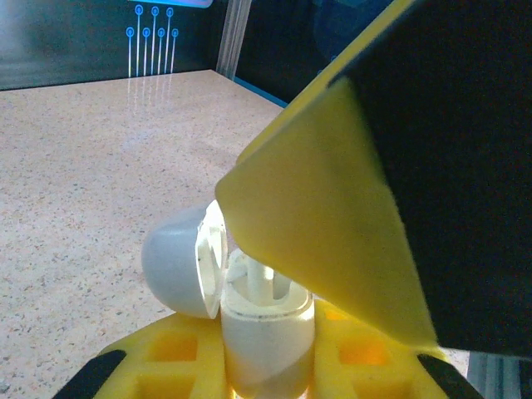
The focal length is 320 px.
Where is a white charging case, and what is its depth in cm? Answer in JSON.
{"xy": [268, 332], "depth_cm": 6.0}
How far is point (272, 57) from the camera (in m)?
0.791
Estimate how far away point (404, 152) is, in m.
0.030
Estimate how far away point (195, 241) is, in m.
0.064
